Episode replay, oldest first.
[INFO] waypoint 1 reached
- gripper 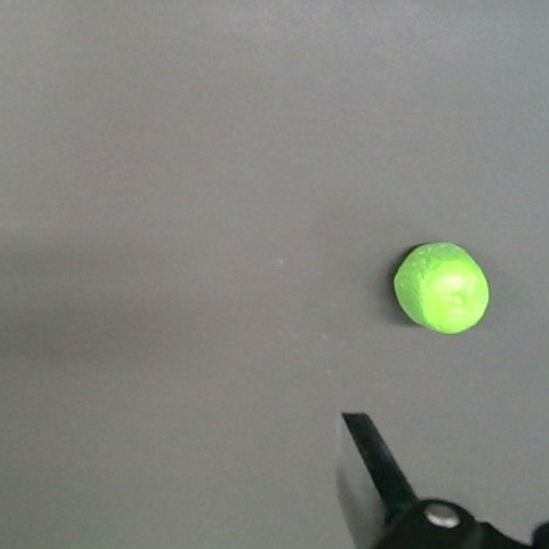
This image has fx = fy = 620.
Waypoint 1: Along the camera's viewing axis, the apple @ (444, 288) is 20.0 in out.
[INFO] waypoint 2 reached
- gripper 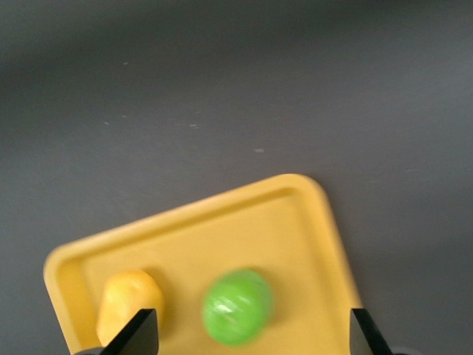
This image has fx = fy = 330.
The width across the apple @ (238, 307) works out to 3.2 in.
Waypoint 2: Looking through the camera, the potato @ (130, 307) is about 13.4 in away.
